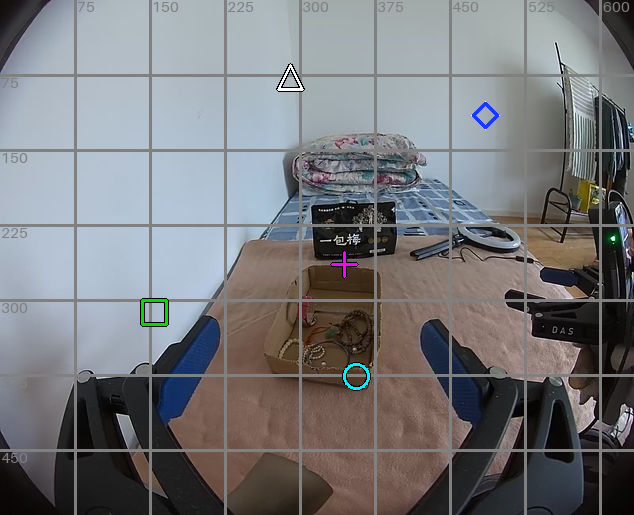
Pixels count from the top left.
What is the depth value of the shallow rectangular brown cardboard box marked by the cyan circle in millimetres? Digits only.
305
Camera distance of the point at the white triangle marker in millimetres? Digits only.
1347
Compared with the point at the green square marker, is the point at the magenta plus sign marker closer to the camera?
No.
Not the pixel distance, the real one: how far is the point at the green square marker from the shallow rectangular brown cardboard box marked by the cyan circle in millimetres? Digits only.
361
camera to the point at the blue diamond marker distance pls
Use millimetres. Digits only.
1356
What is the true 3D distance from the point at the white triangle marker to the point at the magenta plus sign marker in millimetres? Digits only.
1415
